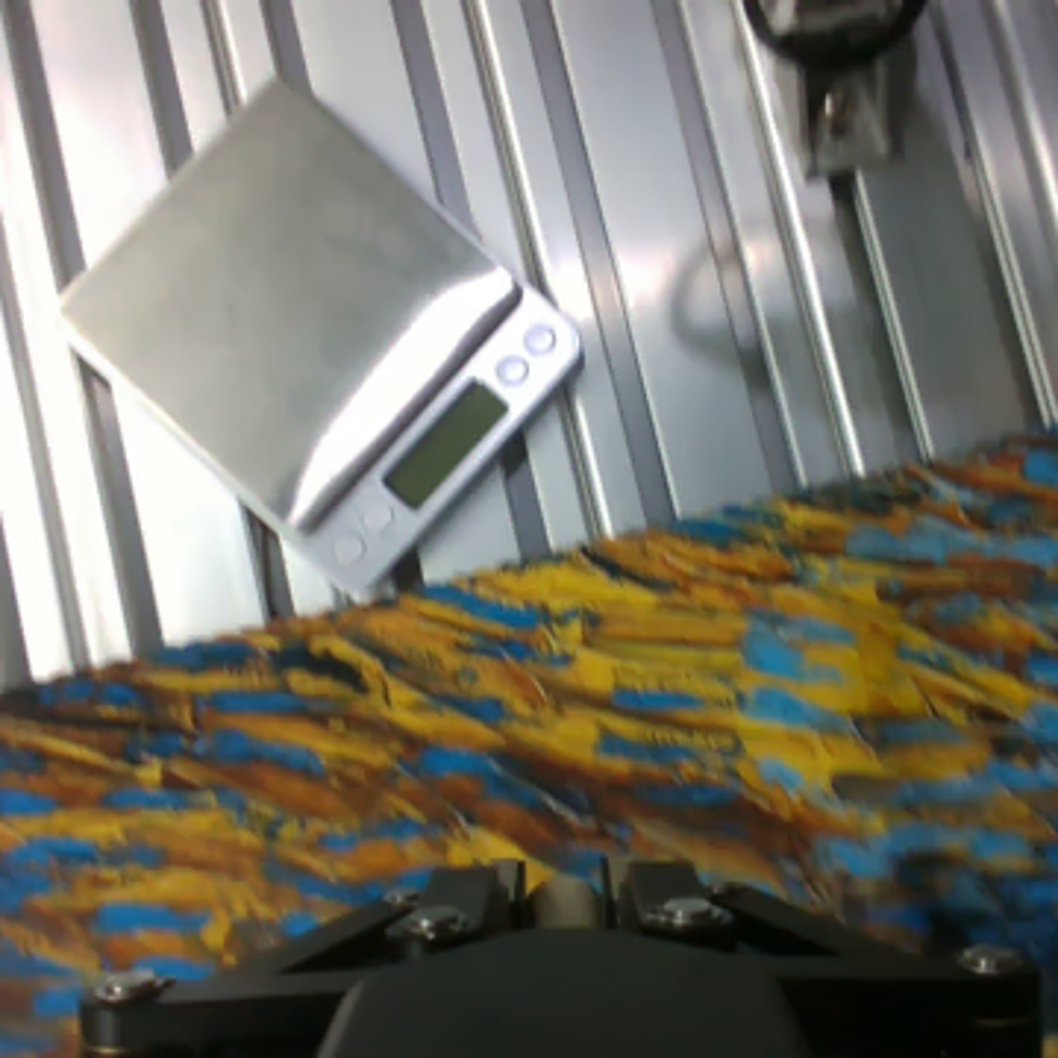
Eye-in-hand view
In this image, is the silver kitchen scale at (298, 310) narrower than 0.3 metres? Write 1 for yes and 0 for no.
1
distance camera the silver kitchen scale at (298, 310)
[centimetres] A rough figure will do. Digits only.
39
